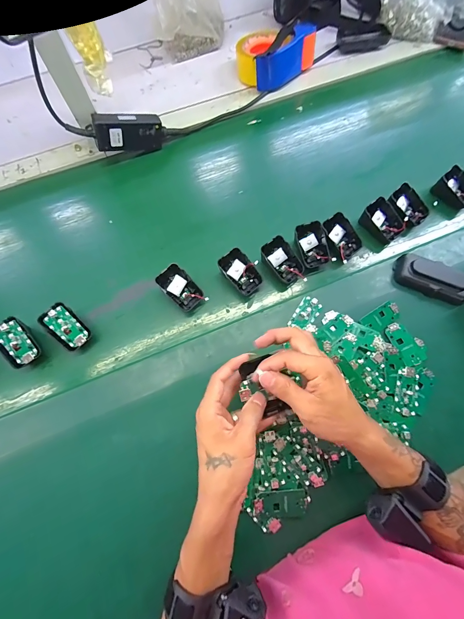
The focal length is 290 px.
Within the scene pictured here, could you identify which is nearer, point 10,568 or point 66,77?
point 10,568

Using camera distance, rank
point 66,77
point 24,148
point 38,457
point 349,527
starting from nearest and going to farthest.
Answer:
point 349,527
point 38,457
point 66,77
point 24,148

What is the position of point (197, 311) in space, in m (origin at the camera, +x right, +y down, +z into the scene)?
(-0.056, 0.003, 0.465)

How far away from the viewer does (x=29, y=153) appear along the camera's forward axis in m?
0.572

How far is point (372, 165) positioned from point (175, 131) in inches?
15.05

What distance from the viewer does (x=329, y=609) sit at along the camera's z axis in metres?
0.241

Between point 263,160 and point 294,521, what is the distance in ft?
1.952

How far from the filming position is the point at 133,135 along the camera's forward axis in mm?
521

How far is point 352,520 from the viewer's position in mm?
355

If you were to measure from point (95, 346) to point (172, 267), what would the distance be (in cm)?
17.1

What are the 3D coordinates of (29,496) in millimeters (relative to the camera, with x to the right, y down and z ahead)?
(-263, 243, 379)

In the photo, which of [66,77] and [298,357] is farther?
[66,77]

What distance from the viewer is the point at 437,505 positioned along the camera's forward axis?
0.292 meters

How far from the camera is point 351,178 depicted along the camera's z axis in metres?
0.556

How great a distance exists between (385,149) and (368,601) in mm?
658

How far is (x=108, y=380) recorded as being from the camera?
0.427 metres

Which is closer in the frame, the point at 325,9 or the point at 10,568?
the point at 10,568

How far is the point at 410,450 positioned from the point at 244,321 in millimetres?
249

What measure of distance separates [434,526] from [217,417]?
252 mm

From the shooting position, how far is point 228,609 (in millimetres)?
251

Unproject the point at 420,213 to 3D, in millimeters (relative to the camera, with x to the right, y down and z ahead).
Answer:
(317, -162, 491)

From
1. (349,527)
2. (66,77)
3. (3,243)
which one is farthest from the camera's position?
(3,243)

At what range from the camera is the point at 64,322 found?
0.424 metres
